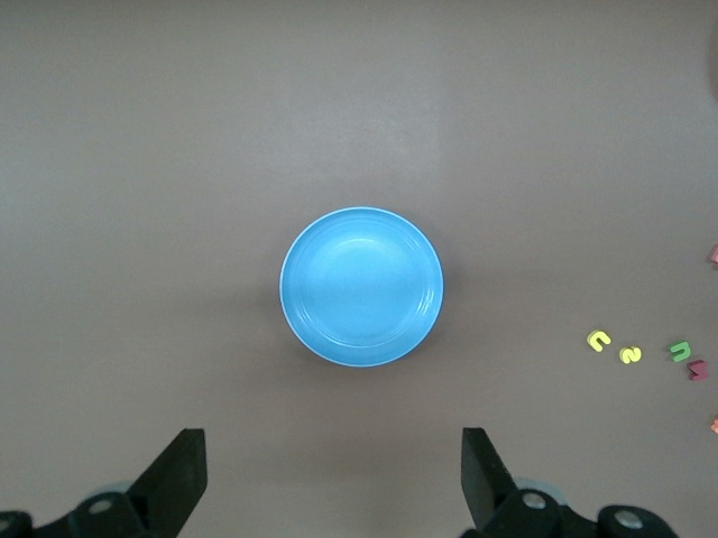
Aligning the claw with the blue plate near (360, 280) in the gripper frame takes 1 cm to the right and 2 cm up.
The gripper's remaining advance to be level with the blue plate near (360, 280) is 38 cm.
